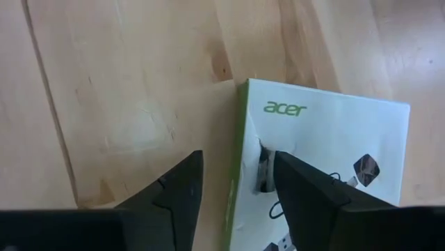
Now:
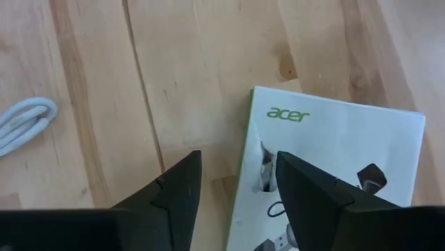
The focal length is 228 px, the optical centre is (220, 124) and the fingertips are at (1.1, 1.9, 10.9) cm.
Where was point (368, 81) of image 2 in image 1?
[303, 81]
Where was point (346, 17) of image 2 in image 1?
[283, 15]
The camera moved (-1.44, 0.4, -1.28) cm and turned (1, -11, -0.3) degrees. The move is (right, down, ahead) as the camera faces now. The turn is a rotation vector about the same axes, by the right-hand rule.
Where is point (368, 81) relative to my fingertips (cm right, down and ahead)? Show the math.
Same point in image 1: (303, 81)
Lens distortion: small, but the parallax is too slight for a reliable depth
Depth ≈ 12.4 cm
Right of the camera = (x - centre x) × depth / focal length = (368 - 220) × 12.4 / 228 = 8.0 cm
Down from the camera = (y - centre y) × depth / focal length = (81 - 124) × 12.4 / 228 = -2.3 cm
Offset = (right, down, depth) - fingertips = (8.0, -2.3, 12.4) - (1.1, 1.9, 10.9) = (6.9, -4.2, 1.5) cm
Is that point where the fingertips would close? no
